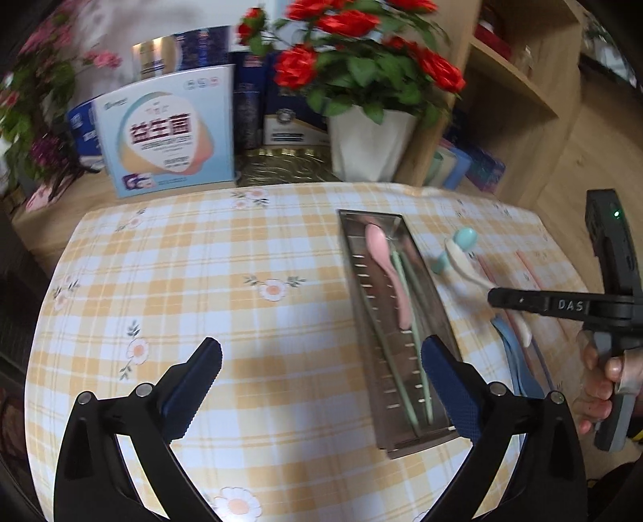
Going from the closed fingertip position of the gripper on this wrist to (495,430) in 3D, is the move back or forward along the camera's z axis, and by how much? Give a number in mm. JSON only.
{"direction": "back", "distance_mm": 86}

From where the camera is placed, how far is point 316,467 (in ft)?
0.511

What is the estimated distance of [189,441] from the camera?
150mm

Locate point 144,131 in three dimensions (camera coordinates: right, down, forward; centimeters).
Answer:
(-31.2, -24.1, 30.9)

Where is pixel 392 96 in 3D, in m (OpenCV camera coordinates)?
(0.101, -0.238, 0.274)

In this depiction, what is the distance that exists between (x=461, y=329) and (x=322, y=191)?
0.304m

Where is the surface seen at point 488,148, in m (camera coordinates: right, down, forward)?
(0.558, -0.393, 0.610)

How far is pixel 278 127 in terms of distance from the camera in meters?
0.549

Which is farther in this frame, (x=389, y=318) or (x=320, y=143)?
(x=320, y=143)

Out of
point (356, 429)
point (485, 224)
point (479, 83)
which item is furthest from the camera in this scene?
point (479, 83)

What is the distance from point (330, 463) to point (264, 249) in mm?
250

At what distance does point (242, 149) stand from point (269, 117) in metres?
0.107

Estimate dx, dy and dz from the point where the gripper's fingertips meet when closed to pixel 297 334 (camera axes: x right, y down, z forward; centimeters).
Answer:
(-2.2, 3.2, 10.8)

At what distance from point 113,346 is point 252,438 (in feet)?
0.577

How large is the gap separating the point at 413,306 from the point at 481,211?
38.8cm

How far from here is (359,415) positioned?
19.1 cm

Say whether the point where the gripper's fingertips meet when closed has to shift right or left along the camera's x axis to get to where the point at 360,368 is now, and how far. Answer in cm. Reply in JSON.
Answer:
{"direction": "right", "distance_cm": 3.9}

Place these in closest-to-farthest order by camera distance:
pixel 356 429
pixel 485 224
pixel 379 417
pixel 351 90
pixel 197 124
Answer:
pixel 379 417, pixel 356 429, pixel 351 90, pixel 197 124, pixel 485 224

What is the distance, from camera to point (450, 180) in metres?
0.554

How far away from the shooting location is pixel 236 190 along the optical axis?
38.7 cm

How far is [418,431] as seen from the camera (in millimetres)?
182

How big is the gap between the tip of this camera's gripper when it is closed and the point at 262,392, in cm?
11.1

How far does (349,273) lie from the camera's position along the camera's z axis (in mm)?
261

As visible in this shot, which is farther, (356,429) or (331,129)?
(331,129)

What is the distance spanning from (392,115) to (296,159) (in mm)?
277

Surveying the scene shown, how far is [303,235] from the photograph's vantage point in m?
0.334
